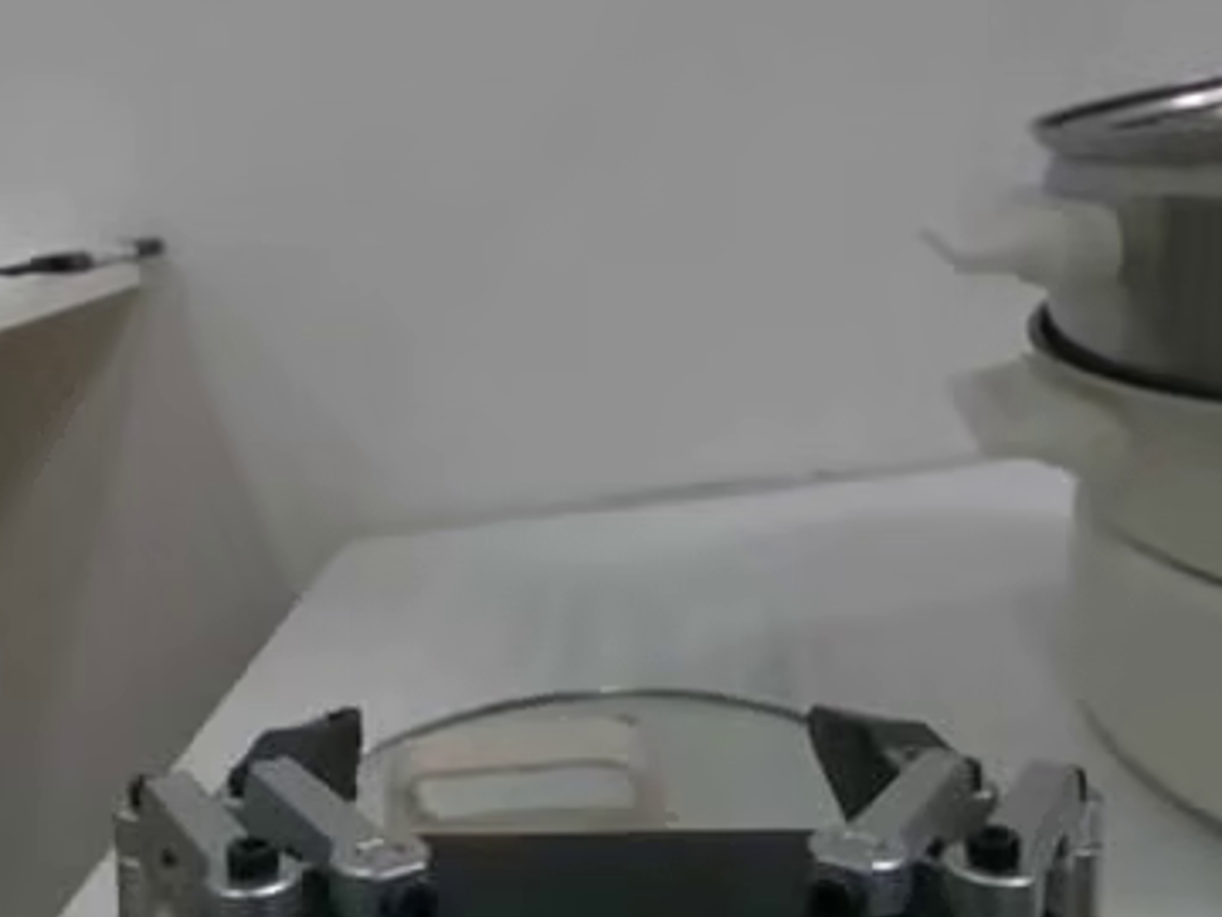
Could you estimate how far the white handle @ (1043,239) is from the camera? In metres, please. Leave out the unit.
Answer:
0.333
The white handle @ (1043,239) — real length? In metres, please. Leave out the unit.
Answer:
0.048
